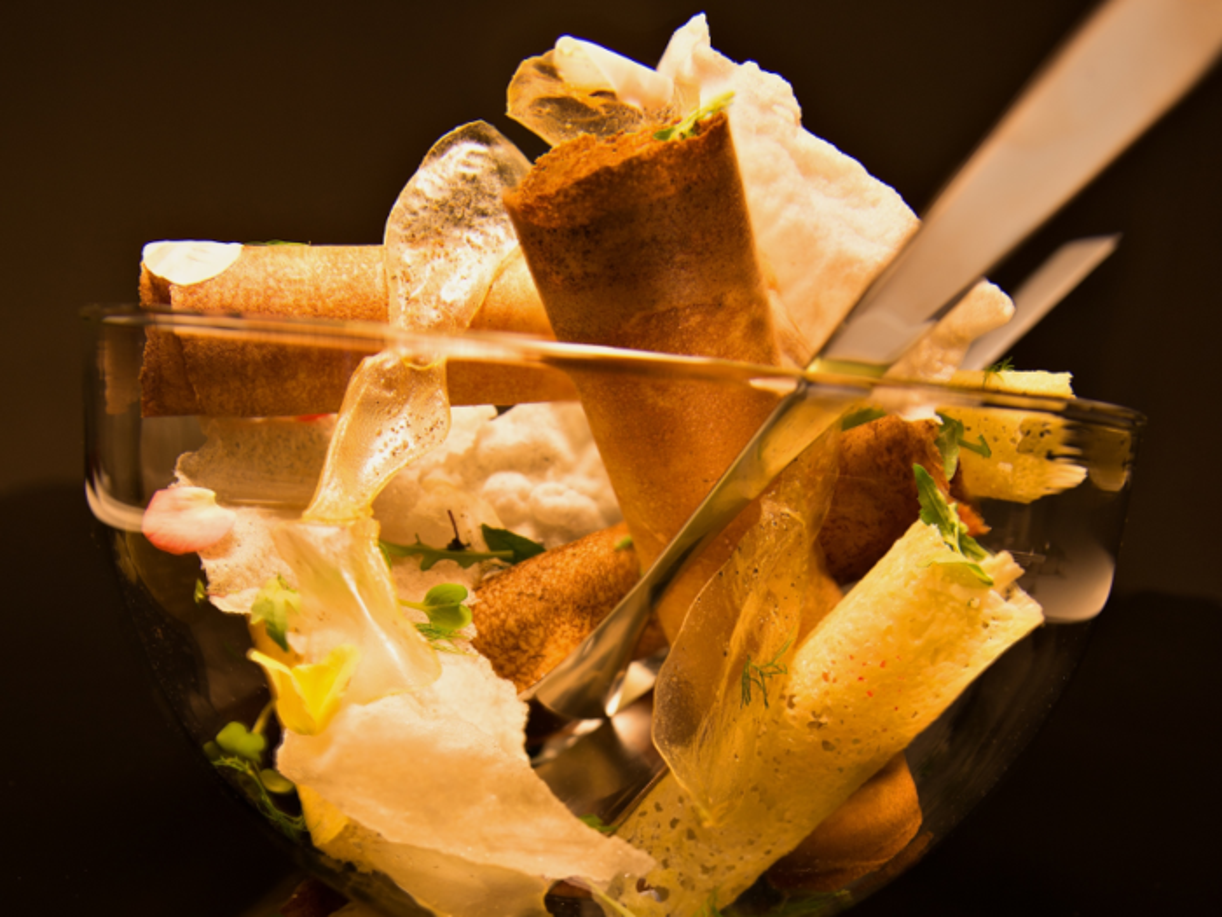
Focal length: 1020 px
how far the browned tuile roll at (665, 297) from the translucent crisp sheet at (744, 640)
[m] Answer: ~0.055 m
how far the pink garnish at (185, 519) from the clear glass bowl rim at (578, 357)
[m] Answer: ~0.067 m
Can you estimate how wide the browned tuile roll at (665, 297) actually is in m? Answer: It measures about 0.033 m.
